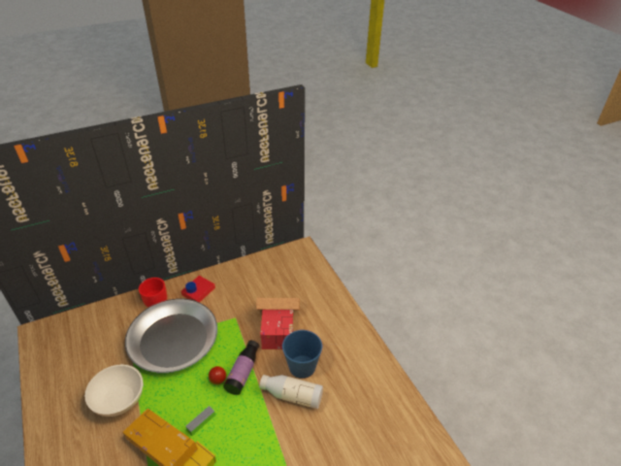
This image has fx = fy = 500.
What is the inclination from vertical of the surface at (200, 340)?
89°
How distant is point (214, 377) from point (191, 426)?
4 inches
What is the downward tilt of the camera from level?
42°
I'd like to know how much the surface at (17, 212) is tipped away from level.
90°
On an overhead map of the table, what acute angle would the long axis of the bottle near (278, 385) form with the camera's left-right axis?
16°
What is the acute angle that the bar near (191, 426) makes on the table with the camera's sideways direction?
48°
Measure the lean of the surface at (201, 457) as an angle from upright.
90°
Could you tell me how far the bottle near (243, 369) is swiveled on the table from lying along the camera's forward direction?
17°
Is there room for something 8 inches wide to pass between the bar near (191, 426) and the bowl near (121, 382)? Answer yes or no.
No
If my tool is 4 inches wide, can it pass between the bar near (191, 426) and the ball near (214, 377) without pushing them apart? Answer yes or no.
No
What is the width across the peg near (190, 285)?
1 inch
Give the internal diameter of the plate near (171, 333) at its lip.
8 inches
